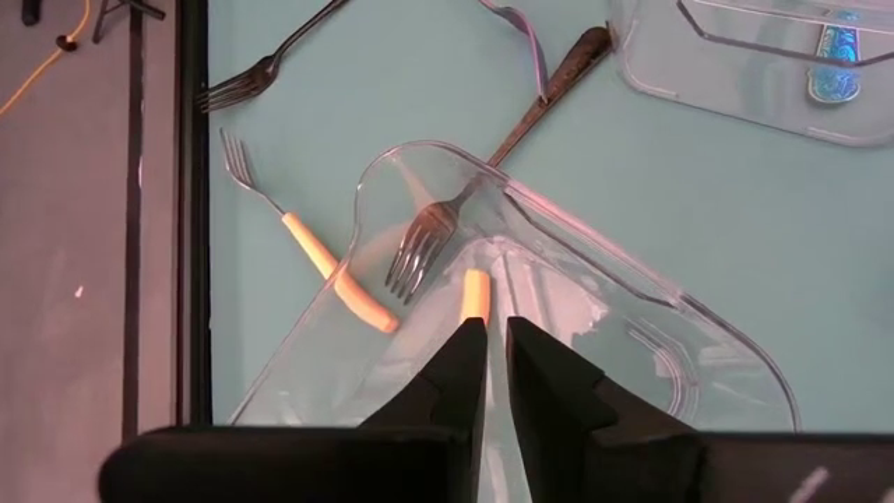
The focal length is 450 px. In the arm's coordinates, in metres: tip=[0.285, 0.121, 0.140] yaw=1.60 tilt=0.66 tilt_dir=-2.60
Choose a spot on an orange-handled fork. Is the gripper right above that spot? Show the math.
Orange-handled fork: at (314, 259)
Spot straight below the gripper: (569, 345)
Gap right in the picture ≈ -0.154 m
Gap up in the picture ≈ 0.056 m
Picture right, in the arm's axes = (cos(yaw), sin(yaw)) = (cos(1.60), sin(1.60)) = (-0.029, 1.000)
Picture up, in the arm's axes = (-sin(yaw), cos(yaw)) = (-1.000, -0.029)
Move = gap right × picture right + gap up × picture up = -0.154 × (-0.029, 1.000) + 0.056 × (-1.000, -0.029) = (-0.052, -0.156) m
Target = tip + move = (0.285, 0.121) + (-0.052, -0.156) = (0.233, -0.035) m
Distance to move = √((-0.052)² + (-0.156)²) = 0.164 m
Lined up (within 0.02 m)? 0.164 ≥ 0.02, so no
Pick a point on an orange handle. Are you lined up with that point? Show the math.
Orange handle: at (477, 292)
Spot straight below the gripper: (569, 345)
Gap right in the picture ≈ -0.046 m
Gap up in the picture ≈ 0.028 m
Picture right, in the arm's axes = (cos(yaw), sin(yaw)) = (cos(1.60), sin(1.60)) = (-0.029, 1.000)
Picture up, in the arm's axes = (-sin(yaw), cos(yaw)) = (-1.000, -0.029)
Move = gap right × picture right + gap up × picture up = -0.046 × (-0.029, 1.000) + 0.028 × (-1.000, -0.029) = (-0.027, -0.047) m
Target = tip + move = (0.285, 0.121) + (-0.027, -0.047) = (0.258, 0.074) m
Distance to move = √((-0.027)² + (-0.047)²) = 0.054 m
Lined up (within 0.02 m)? 0.054 ≥ 0.02, so no
